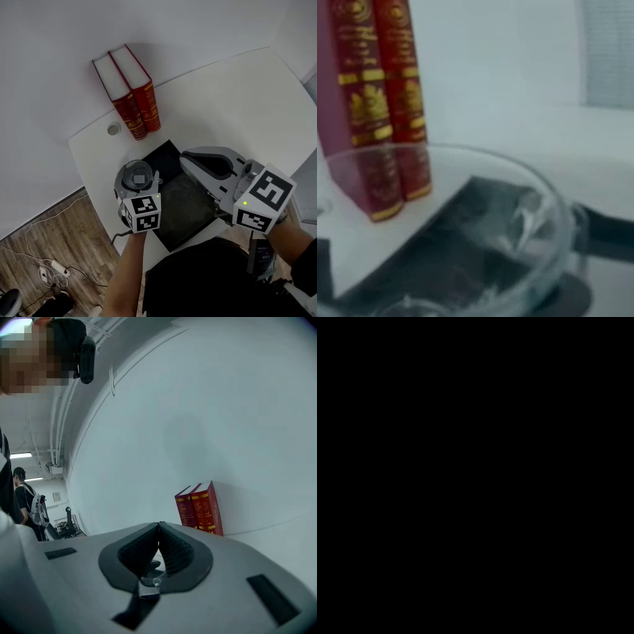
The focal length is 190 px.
### Work out how far pixel (448, 128) is from the camera's viewpoint.
Approx. 537 mm.

### Estimate the true distance between pixel (558, 87) and pixel (387, 31).
Approx. 876 mm.

### Which has more distance from the camera: pixel (319, 75) or pixel (580, 72)?
Pixel (580, 72).

### Could you estimate how far pixel (558, 87) is from the camera?
Approx. 882 mm.

### If I'm looking through this camera, how far away is pixel (387, 31)?
Approx. 163 mm.

### Could you estimate how far pixel (453, 131) is from the camera?
Approx. 534 mm.

